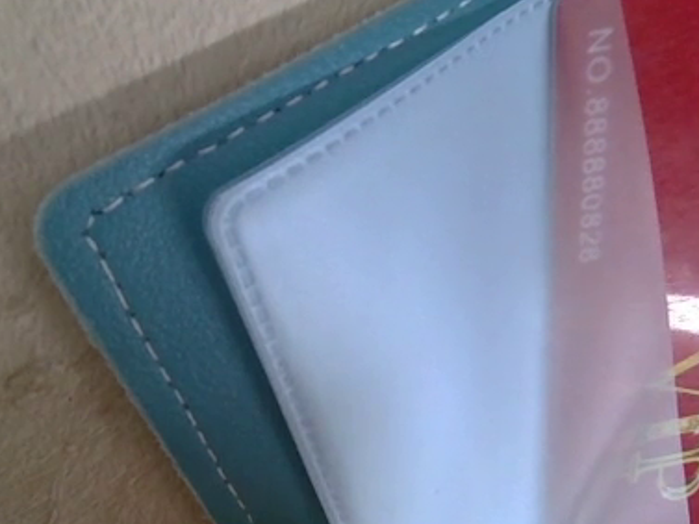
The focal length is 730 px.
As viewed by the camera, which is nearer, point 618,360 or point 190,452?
point 190,452

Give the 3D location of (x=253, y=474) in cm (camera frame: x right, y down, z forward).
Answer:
(-1.1, 2.4, 7.9)

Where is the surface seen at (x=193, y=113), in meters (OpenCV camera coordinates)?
(-0.014, -0.013, 0.065)

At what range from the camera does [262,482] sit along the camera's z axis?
80mm

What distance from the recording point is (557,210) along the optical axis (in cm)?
8.9

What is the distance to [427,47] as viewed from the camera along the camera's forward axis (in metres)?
0.074

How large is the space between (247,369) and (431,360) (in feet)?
0.076

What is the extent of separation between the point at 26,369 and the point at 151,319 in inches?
0.48

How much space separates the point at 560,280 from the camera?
0.305 feet

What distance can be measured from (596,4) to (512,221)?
2.4cm

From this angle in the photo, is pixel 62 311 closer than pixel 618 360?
Yes

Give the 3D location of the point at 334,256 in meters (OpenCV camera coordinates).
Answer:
(-0.002, 0.000, 0.074)

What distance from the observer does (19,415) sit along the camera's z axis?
0.065 meters

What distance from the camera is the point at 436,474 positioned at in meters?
0.092

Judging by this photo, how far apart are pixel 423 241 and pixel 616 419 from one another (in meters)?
0.046

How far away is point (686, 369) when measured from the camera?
0.339 feet

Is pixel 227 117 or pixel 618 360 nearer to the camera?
pixel 227 117

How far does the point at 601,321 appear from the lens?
0.097 meters

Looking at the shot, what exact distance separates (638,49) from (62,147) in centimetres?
6.1

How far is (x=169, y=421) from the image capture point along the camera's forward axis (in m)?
0.073
